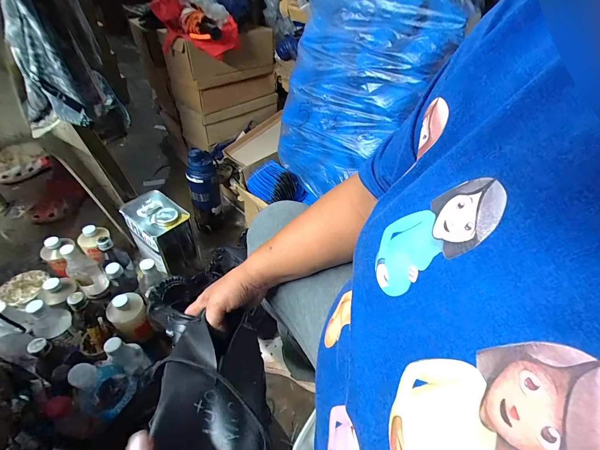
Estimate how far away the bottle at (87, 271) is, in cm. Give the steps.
Edge pixels: (61, 246), (104, 293)
Real span ≈ 16.3 cm
Span in the image = sqrt((104 - 61)^2 + (293 - 246)^2) = 64 px
Focal length ≈ 290 px
Depth = focal length * real span / span in the image = 290 * 16.3 / 64 = 73.9 cm
